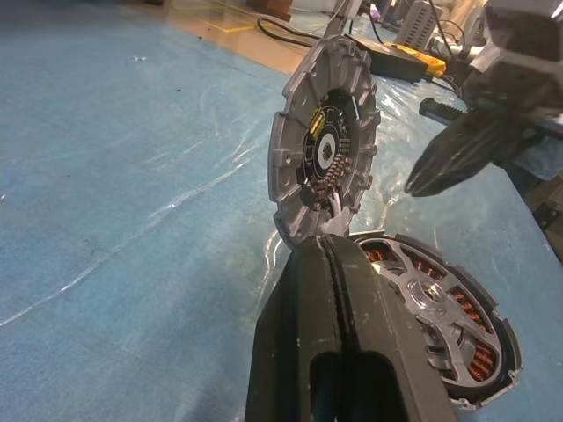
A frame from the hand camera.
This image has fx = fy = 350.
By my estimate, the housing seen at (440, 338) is 14.7 cm from the camera.
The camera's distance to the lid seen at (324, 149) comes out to 13.5 cm.
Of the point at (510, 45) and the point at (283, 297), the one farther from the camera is the point at (510, 45).
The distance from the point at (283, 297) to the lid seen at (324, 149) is 7.7 cm.
